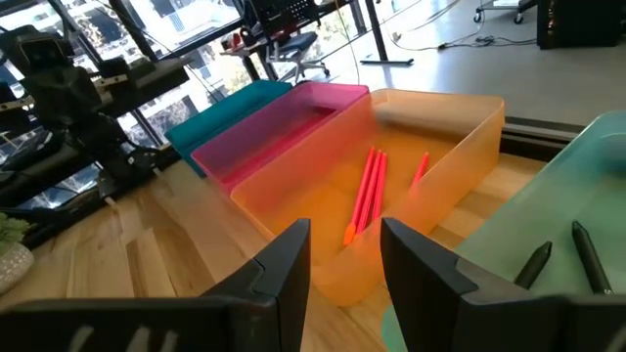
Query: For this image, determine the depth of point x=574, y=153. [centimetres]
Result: approx. 24 cm
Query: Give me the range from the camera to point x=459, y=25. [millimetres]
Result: approx. 3785 mm
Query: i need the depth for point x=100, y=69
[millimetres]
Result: approx. 494 mm
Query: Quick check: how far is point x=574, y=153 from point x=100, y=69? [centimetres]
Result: approx. 61 cm
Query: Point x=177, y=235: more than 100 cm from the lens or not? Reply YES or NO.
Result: NO
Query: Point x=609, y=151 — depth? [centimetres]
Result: approx. 25 cm
